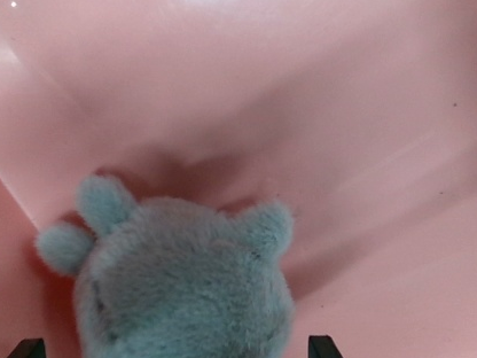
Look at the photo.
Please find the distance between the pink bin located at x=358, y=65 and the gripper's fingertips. 131 millimeters
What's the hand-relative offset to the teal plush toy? Right by 3 millimeters, up by 18 millimeters, back by 7 millimeters
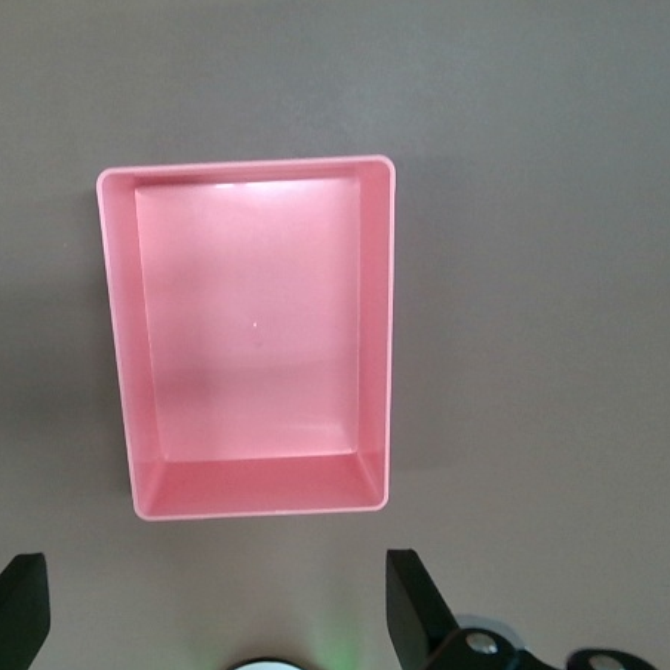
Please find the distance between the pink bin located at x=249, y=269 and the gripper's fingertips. 437 millimeters
